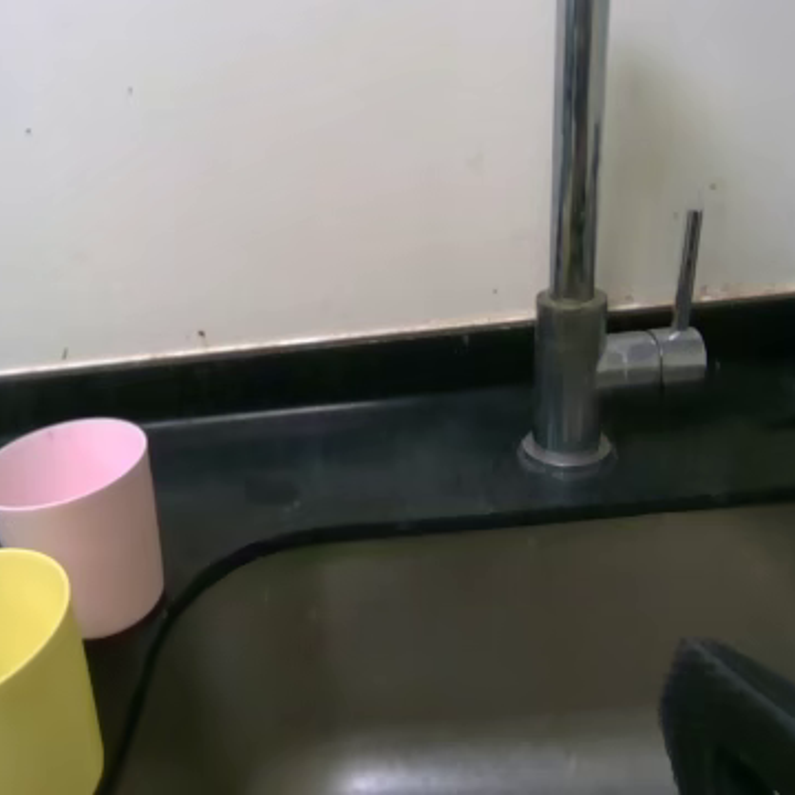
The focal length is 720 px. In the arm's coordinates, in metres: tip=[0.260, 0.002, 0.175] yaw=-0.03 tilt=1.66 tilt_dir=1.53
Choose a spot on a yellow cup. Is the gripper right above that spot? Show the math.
Yellow cup: at (23, 740)
Going straight down, the gripper lands: below the image
Offset right in the image ≈ -0.108 m
Offset up in the image ≈ 0.060 m
Image right, in the arm's axes = (cos(yaw), sin(yaw)) = (cos(-0.03), sin(-0.03)) = (1.000, -0.030)
Image up, in the arm's axes = (-sin(yaw), cos(yaw)) = (0.030, 1.000)
Move = offset right · image right + offset up · image up = -0.108 · (1.000, -0.030) + 0.060 · (0.030, 1.000) = (-0.106, 0.063) m
Goal = tip + move = (0.260, 0.002) + (-0.106, 0.063) = (0.154, 0.065) m
Length of the move = √((-0.106)² + 0.063²) = 0.123 m
Lined up (within 0.02 m)? 0.123 ≥ 0.02, so no
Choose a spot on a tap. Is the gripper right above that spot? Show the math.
Tap: at (588, 361)
Going straight down, the gripper lands: below the image
Offset right in the image ≈ 0.108 m
Offset up in the image ≈ 0.275 m
Image right, in the arm's axes = (cos(yaw), sin(yaw)) = (cos(-0.03), sin(-0.03)) = (1.000, -0.030)
Image up, in the arm's axes = (-sin(yaw), cos(yaw)) = (0.030, 1.000)
Move = offset right · image right + offset up · image up = 0.108 · (1.000, -0.030) + 0.275 · (0.030, 1.000) = (0.116, 0.272) m
Goal = tip + move = (0.260, 0.002) + (0.116, 0.272) = (0.376, 0.274) m
Length of the move = √(0.116² + 0.272²) = 0.296 m
Lined up (within 0.02 m)? 0.296 ≥ 0.02, so no
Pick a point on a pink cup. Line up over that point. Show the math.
Pink cup: at (43, 467)
Going straight down, the gripper lands: below the image
Offset right in the image ≈ -0.161 m
Offset up in the image ≈ 0.206 m
Image right, in the arm's axes = (cos(yaw), sin(yaw)) = (cos(-0.03), sin(-0.03)) = (1.000, -0.030)
Image up, in the arm's axes = (-sin(yaw), cos(yaw)) = (0.030, 1.000)
Move = offset right · image right + offset up · image up = -0.161 · (1.000, -0.030) + 0.206 · (0.030, 1.000) = (-0.155, 0.211) m
Goal = tip + move = (0.260, 0.002) + (-0.155, 0.211) = (0.105, 0.213) m
Length of the move = √((-0.155)² + 0.211²) = 0.262 m
Lined up before the move (within 0.02 m)? 0.262 ≥ 0.02, so no
